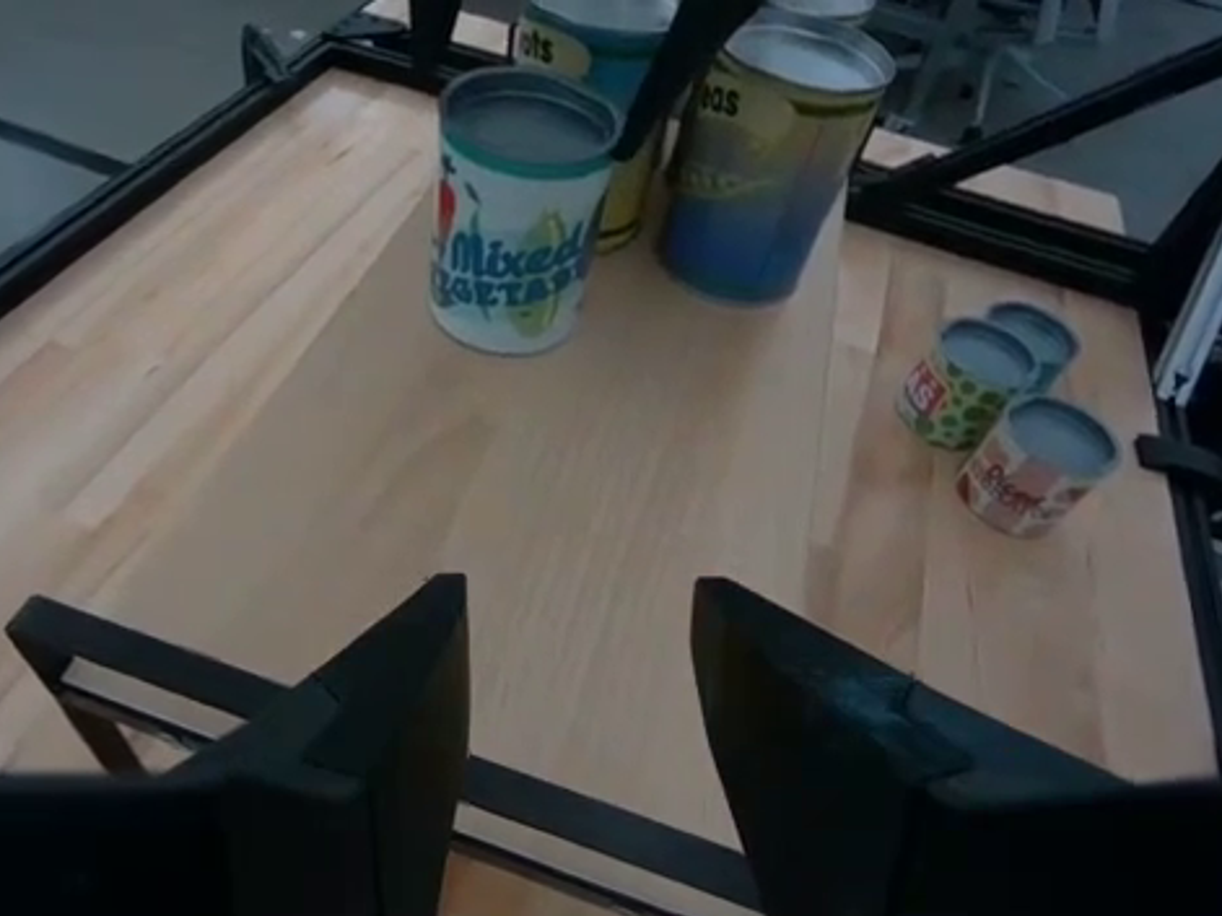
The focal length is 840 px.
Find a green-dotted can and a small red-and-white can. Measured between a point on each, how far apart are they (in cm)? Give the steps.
Green-dotted can: at (974, 372), depth ~ 50.6 cm
Small red-and-white can: at (1044, 458), depth ~ 46.5 cm
Offset in the image plane ~ 5.6 cm
Depth offset = 50.6 - 46.5 = 4.1 cm
Total distance = sqrt(offset in the image plane**2 + depth offset**2) = sqrt(5.6**2 + 4.1**2) = 6.9 cm
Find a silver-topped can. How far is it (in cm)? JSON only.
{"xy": [1033, 323], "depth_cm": 58.4}
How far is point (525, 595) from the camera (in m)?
0.26
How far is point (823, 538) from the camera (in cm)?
48.0
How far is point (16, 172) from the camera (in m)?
2.11
